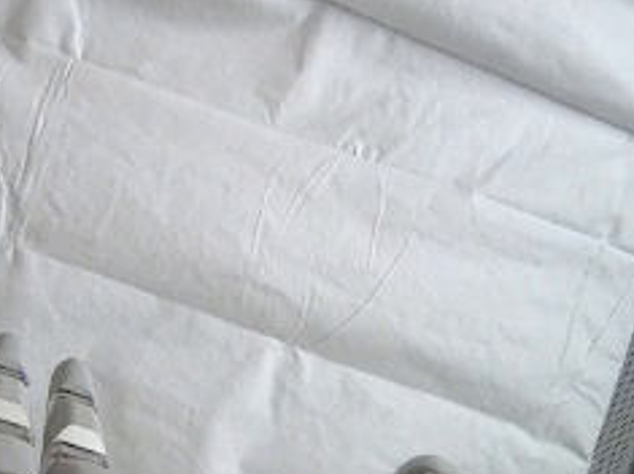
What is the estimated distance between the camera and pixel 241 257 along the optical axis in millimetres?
608

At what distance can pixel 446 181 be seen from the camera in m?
0.722

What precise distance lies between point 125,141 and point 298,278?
214mm

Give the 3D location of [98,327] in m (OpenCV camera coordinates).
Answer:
(-0.204, 0.076, 0.545)

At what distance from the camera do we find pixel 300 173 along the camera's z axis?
2.131 feet

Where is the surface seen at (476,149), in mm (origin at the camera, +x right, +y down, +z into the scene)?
(148, -77, 739)

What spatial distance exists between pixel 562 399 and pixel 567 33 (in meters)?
0.353

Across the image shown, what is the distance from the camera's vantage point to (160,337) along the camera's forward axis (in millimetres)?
575

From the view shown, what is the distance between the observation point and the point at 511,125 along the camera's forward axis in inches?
29.80

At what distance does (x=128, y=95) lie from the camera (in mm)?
575

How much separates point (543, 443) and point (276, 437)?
311mm

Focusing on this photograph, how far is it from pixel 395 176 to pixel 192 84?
227 millimetres

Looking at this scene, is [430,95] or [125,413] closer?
[125,413]

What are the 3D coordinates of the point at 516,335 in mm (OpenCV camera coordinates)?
(198, 104, 746)

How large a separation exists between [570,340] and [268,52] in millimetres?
438

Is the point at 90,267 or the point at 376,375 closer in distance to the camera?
the point at 90,267

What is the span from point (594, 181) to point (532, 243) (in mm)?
93

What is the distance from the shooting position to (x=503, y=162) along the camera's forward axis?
75.0cm

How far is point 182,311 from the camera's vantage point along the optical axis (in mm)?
585

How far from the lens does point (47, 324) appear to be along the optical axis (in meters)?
0.519
